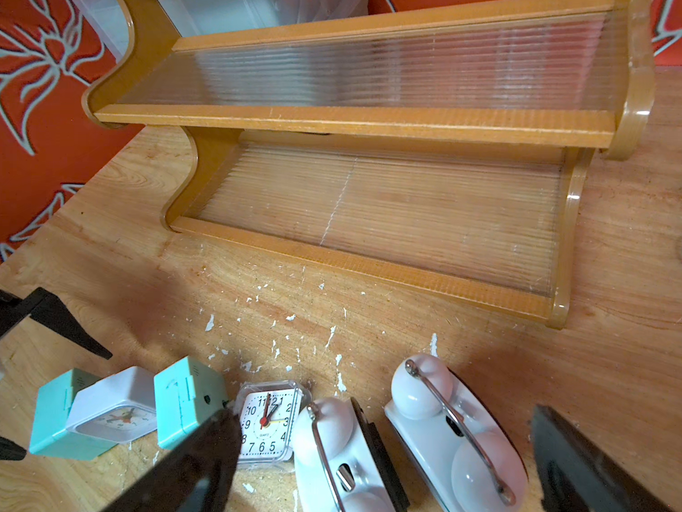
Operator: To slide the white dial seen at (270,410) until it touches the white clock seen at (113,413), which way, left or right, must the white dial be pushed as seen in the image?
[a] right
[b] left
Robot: b
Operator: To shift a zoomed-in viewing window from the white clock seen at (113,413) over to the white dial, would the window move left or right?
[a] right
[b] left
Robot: a
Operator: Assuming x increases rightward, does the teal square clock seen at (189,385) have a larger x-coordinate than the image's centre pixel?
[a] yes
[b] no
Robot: b
